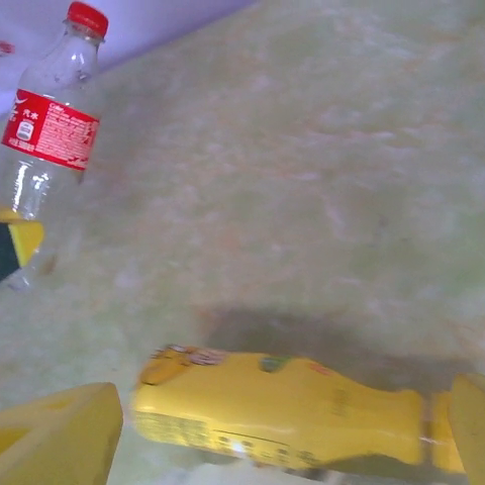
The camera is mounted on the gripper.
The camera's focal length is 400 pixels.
<question>Compared with the spot now at the image centre, does the red cap at (82, 14) slip out of the picture later or earlier when the camera turns right?</question>
<answer>earlier</answer>
<question>Looking at a transparency of this image from its reverse side, is the bottle at (53, 125) to the left or right?</question>
<answer>right</answer>
<question>Would the bottle at (53, 125) have to move rightward in the picture to reach its centre?</question>
<answer>yes</answer>
